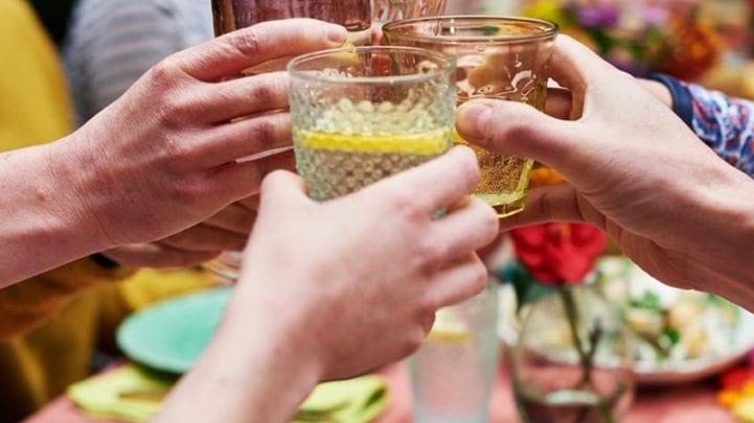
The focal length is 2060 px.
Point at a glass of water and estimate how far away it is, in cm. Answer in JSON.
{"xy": [367, 113], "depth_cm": 115.3}
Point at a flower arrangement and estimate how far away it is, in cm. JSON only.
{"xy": [566, 341], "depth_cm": 166.5}
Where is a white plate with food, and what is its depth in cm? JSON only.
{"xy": [665, 324], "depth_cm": 178.0}
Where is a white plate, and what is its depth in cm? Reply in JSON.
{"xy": [668, 368], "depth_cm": 175.0}
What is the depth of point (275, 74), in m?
1.297
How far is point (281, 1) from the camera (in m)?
1.306
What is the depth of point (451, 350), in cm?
167.6
